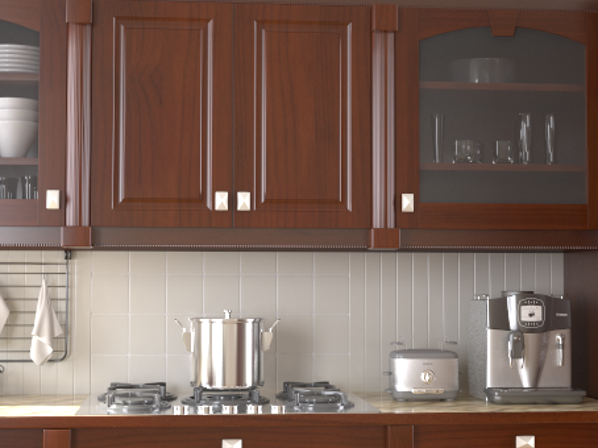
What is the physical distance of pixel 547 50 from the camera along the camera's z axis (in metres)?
3.35

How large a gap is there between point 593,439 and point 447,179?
2.69ft

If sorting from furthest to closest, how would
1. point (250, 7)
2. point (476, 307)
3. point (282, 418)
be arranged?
1. point (476, 307)
2. point (250, 7)
3. point (282, 418)

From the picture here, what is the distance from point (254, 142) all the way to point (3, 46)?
29.0 inches

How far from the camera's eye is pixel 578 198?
334 centimetres

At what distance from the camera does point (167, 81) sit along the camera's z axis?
127 inches

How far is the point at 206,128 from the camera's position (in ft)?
10.6

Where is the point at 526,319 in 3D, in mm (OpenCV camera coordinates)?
(662, 278, 3390)

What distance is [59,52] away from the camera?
10.5 feet

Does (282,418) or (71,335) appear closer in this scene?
(282,418)

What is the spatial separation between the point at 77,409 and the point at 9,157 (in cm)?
71

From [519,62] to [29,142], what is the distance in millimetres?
1400

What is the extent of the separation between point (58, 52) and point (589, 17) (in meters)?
1.51

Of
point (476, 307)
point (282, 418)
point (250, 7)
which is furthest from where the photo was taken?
point (476, 307)

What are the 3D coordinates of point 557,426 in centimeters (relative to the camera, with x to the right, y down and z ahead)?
(71, 55, 317)

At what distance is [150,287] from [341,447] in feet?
2.92

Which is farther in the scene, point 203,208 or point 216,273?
point 216,273

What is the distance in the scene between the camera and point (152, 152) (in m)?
3.22

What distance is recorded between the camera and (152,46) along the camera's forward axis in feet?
10.6

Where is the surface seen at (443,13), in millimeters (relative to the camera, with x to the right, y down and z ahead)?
(411, -599, 3321)

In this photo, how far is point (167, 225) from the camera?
3212mm

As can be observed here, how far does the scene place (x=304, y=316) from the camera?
3701mm

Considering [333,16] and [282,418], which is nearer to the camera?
[282,418]
